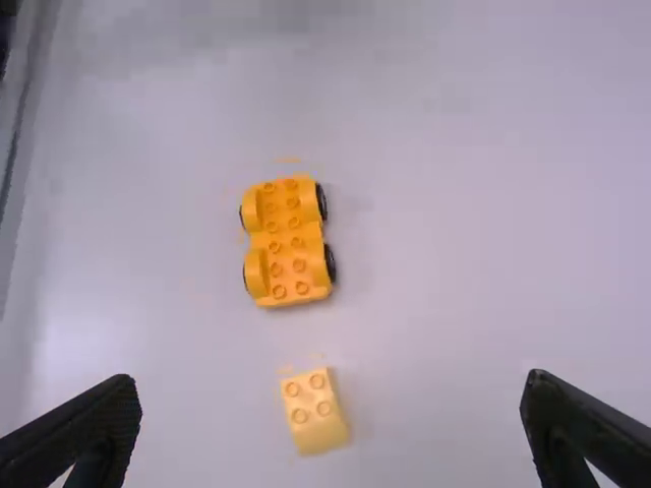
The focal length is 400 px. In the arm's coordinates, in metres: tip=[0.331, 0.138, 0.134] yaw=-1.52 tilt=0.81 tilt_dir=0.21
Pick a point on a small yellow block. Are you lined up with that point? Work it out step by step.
Small yellow block: pixel (315, 417)
Spot straight below the gripper: (375, 392)
Error right in the image ≈ -0.035 m
Error up in the image ≈ -0.013 m
Image right, in the arm's axes = (cos(yaw), sin(yaw)) = (cos(-1.52), sin(-1.52)) = (0.051, -0.999)
Image up, in the arm's axes = (-sin(yaw), cos(yaw)) = (0.999, 0.051)
Move = error right × image right + error up × image up = -0.035 × (0.051, -0.999) + (-0.013) × (0.999, 0.051) = (-0.015, 0.034) m
New position = tip + move = (0.331, 0.138) + (-0.015, 0.034) = (0.316, 0.172) m
Length of the move = √((-0.015)² + 0.034²) = 0.037 m
Lined up (within 0.02 m)? 0.037 ≥ 0.02, so no
